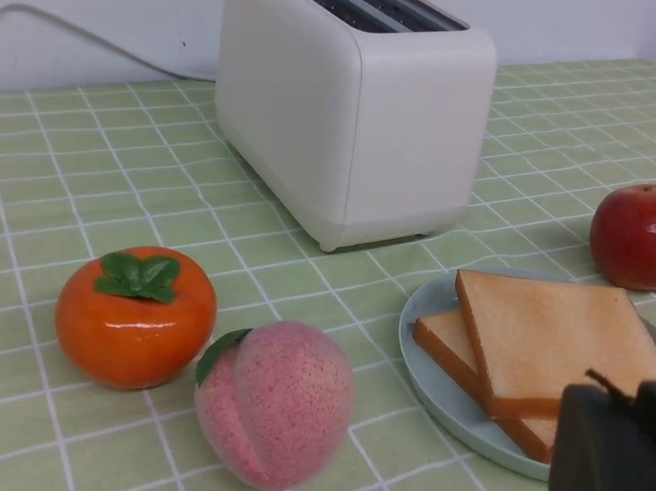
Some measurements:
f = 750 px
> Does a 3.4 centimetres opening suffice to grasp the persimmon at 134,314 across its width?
No
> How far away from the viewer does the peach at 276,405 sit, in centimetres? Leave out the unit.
33.7
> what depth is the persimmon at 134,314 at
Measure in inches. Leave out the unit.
14.8
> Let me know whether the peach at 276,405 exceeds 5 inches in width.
No
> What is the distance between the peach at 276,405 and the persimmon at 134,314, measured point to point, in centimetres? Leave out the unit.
9.1
